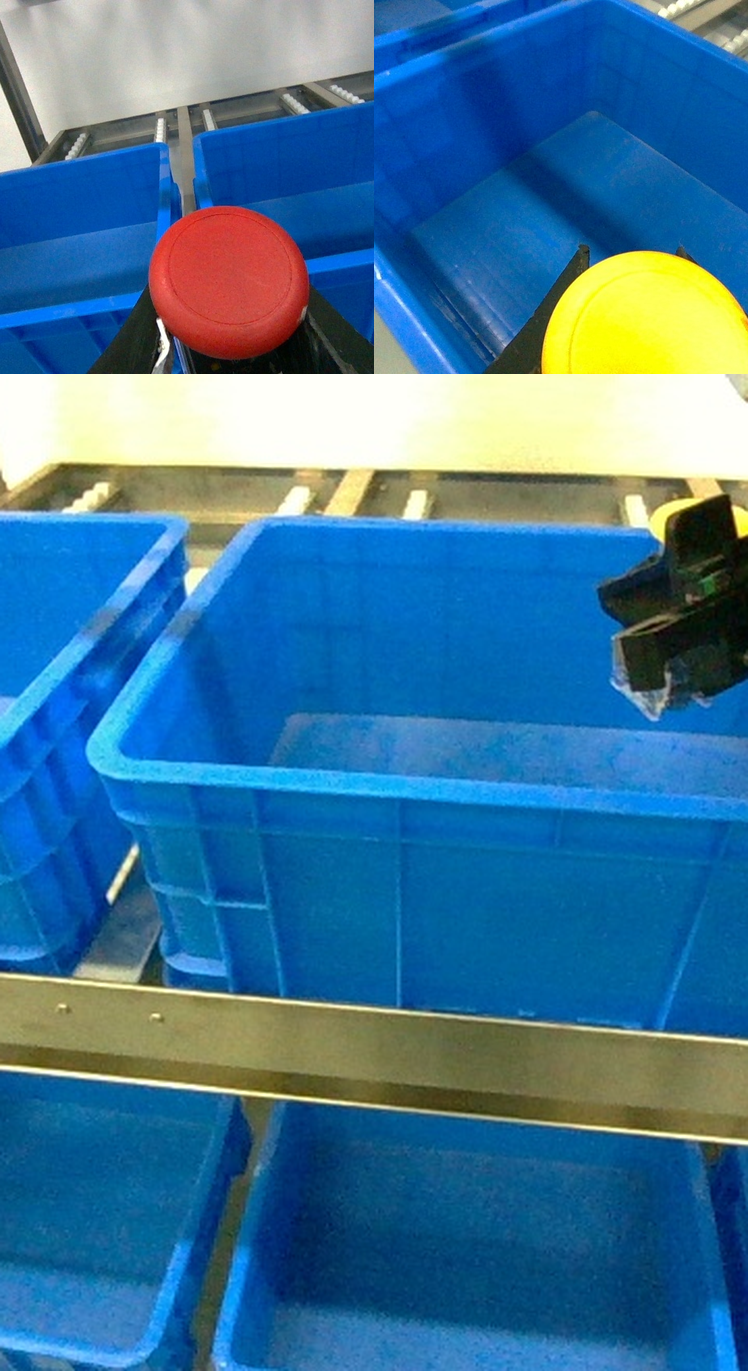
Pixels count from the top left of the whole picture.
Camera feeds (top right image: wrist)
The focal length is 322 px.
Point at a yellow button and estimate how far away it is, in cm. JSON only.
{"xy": [652, 317], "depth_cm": 6.3}
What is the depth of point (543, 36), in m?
0.33
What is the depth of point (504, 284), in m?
0.32
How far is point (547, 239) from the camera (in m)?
0.36
